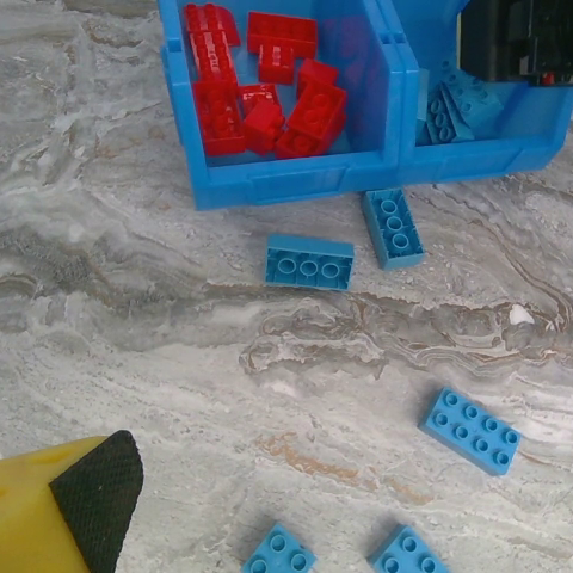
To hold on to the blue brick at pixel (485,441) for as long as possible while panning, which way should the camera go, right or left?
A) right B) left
A)
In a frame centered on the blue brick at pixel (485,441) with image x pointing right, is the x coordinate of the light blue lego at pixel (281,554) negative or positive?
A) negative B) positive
A)
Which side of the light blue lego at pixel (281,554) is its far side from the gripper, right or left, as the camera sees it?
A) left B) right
A)
